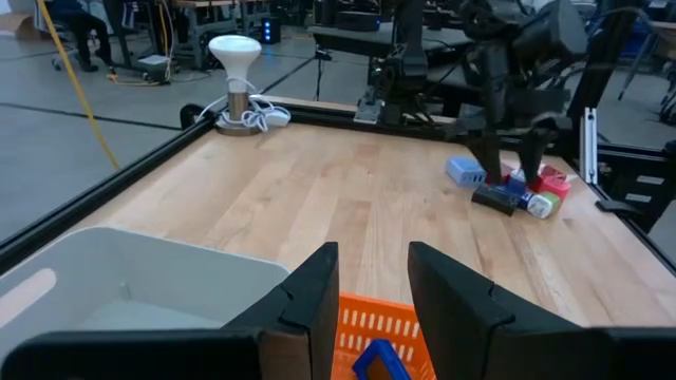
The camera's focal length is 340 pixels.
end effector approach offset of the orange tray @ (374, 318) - 12.6 centimeters.
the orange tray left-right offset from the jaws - Right by 1.6 centimeters.
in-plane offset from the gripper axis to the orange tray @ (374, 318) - Right by 1.6 centimeters and down by 13.1 centimeters.
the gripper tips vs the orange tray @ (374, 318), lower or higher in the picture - Higher.
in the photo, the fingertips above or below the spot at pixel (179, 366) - Above.
